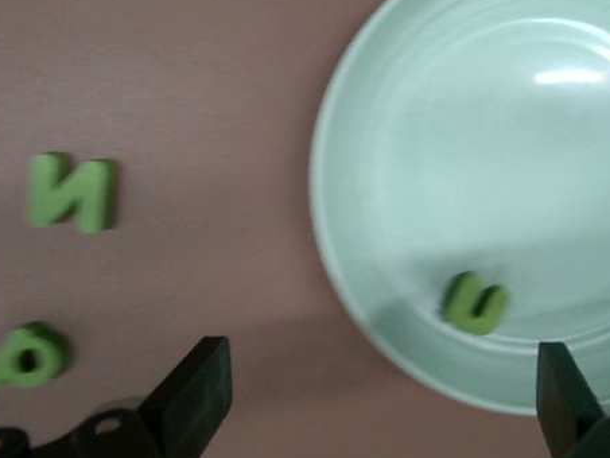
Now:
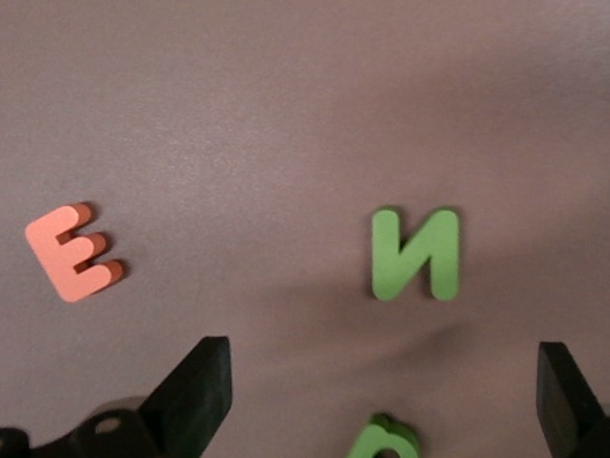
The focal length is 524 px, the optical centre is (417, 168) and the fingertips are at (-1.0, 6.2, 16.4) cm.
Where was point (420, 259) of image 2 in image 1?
[71, 198]
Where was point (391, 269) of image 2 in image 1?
[44, 203]
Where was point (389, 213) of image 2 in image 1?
[48, 158]
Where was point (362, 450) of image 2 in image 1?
[10, 349]
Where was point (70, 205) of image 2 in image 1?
out of view
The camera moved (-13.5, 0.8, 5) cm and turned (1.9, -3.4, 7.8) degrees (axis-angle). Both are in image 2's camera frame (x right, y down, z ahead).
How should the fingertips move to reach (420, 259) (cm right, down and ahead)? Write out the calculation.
Match in image 1: (71, 198)
Lens distortion: small
Corrected for the turn = (71, 198) rotated by (-1.9, 3.4, -7.8) degrees = (121, 257)
Shift in x = 121 - 420 = -299 px
Pixels from centre = 121 - 417 = -296 px
Depth = (focal length × move right - pixels from centre × move ahead) / shift = (524 × (-13.5) - (-296) × 5) / (-299) = (-7074 - (-1480)) / (-299) = -5594 / (-299) = 18.7 cm
Right of the camera = (x - centre x) × depth / focal length = (420 - 417) × 18.7 / 524 = 0.1 cm
Down from the camera = (y - centre y) × depth / focal length = (259 - 168) × 18.7 / 524 = 3.2 cm
Offset = (right, down, depth) - fingertips = (0.1, 3.2, 18.7) - (-1.0, 6.2, 16.4) = (1.1, -3.0, 2.3) cm
If I closed now, would that point be between the fingertips? no
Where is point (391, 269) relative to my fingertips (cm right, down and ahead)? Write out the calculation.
Match in image 1: (44, 203)
Lens distortion: small
Corrected for the turn = (44, 203) rotated by (-1.9, 3.4, -7.8) degrees = (96, 265)
Shift in x = 96 - 391 = -295 px
Pixels from centre = 96 - 417 = -321 px
Depth = (focal length × move right - pixels from centre × move ahead) / shift = (524 × (-13.5) - (-321) × 5) / (-295) = (-7074 - (-1605)) / (-295) = -5469 / (-295) = 18.5 cm
Right of the camera = (x - centre x) × depth / focal length = (391 - 417) × 18.5 / 524 = -0.9 cm
Down from the camera = (y - centre y) × depth / focal length = (269 - 168) × 18.5 / 524 = 3.6 cm
Offset = (right, down, depth) - fingertips = (-0.9, 3.6, 18.5) - (-1.0, 6.2, 16.4) = (0.1, -2.6, 2.1) cm
If I closed now, would that point be between the fingertips? no
